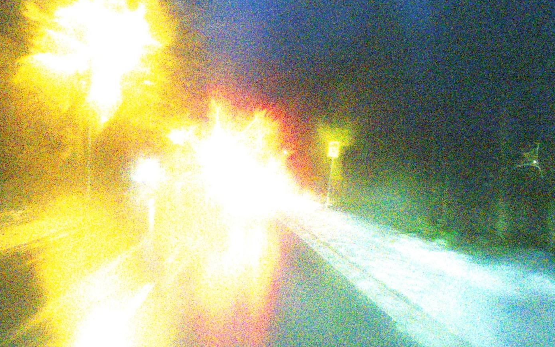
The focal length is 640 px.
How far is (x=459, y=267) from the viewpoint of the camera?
1079 cm

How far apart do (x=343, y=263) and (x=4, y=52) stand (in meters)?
12.9

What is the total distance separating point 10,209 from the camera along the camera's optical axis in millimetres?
21142

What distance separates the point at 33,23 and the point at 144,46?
15912 millimetres

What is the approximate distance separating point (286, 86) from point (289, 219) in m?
24.9

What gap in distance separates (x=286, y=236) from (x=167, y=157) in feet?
139

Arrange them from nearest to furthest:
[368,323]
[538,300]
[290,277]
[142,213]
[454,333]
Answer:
[454,333] < [368,323] < [538,300] < [290,277] < [142,213]

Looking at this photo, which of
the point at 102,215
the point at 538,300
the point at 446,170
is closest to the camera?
the point at 538,300

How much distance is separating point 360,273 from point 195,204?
12823 millimetres

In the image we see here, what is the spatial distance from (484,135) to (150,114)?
1526 inches

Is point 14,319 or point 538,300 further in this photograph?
point 538,300

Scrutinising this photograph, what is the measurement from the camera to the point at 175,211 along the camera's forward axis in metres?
58.6

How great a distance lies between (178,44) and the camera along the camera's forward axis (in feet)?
118

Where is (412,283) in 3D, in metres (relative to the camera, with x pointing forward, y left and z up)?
(9.30, -1.94, -1.51)

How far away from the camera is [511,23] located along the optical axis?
17.3 metres

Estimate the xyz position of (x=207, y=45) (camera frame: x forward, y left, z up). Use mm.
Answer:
(36217, 3929, 6910)

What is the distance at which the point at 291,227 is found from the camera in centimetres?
2055

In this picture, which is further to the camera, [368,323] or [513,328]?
[368,323]

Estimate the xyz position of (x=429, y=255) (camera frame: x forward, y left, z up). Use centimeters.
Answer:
(1240, -290, -149)

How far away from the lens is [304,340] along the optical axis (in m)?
6.39

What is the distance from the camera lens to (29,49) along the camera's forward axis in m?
19.1

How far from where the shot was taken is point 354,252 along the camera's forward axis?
13114 millimetres

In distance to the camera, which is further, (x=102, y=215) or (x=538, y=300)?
(x=102, y=215)
